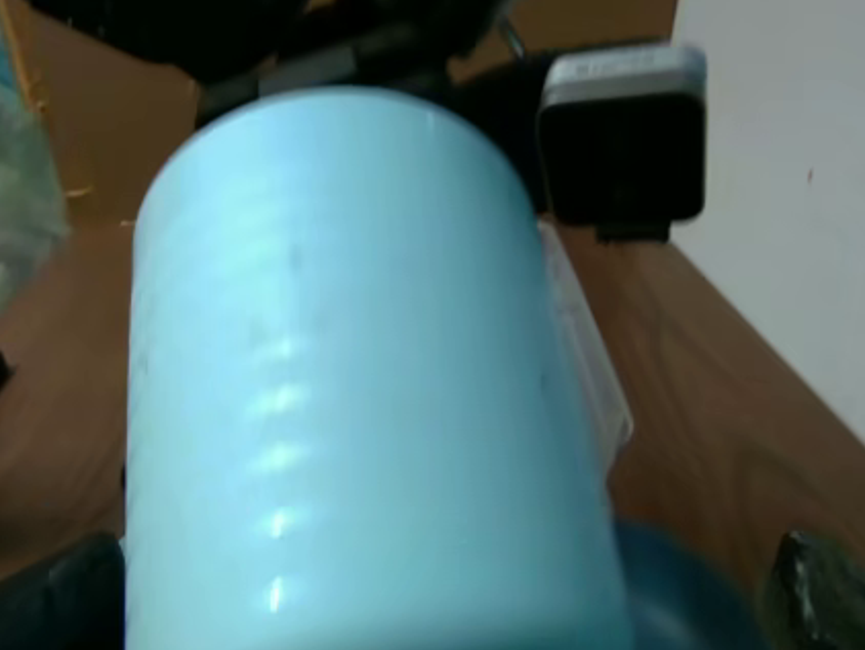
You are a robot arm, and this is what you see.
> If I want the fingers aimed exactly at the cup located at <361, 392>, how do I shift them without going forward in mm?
9 to the left / 32 up
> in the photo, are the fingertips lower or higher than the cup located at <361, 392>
lower
